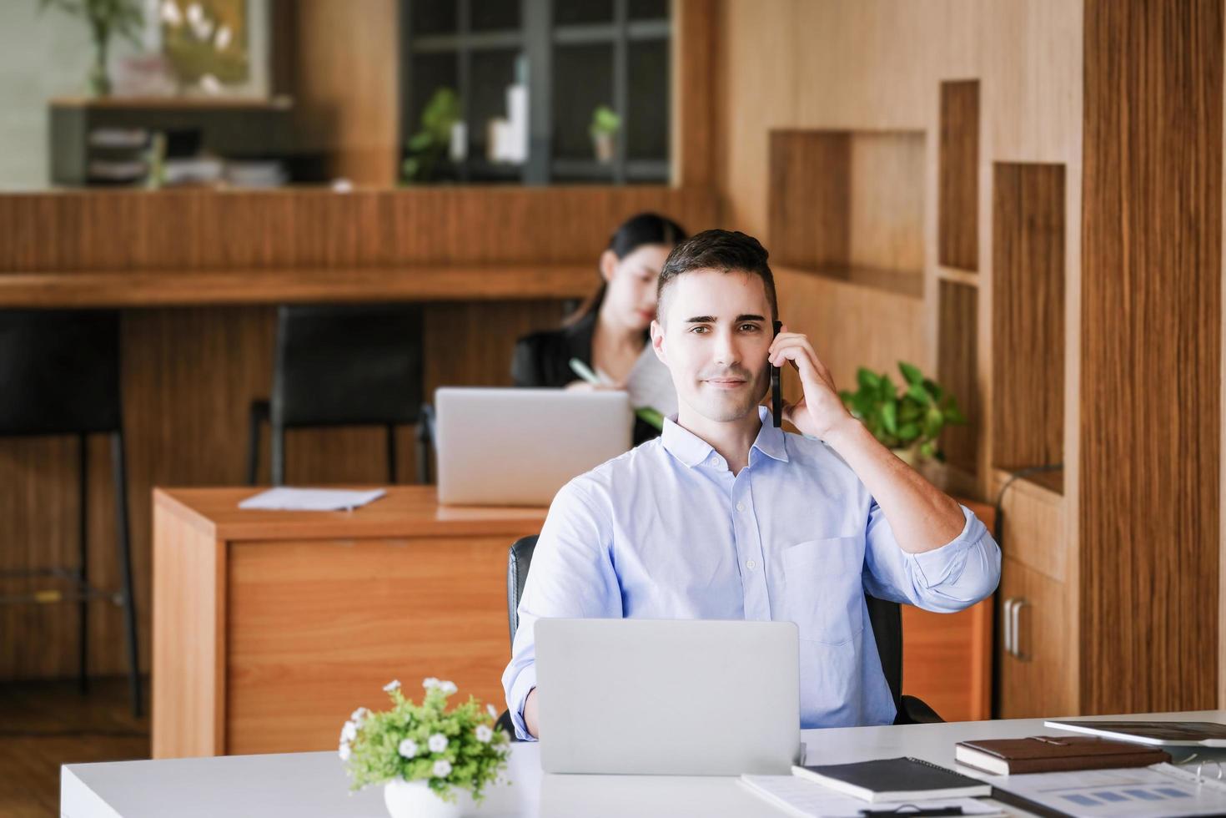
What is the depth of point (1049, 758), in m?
3.165
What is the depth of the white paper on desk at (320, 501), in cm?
614.4
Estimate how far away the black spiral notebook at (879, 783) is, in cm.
301.3
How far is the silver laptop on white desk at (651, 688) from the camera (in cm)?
303.8
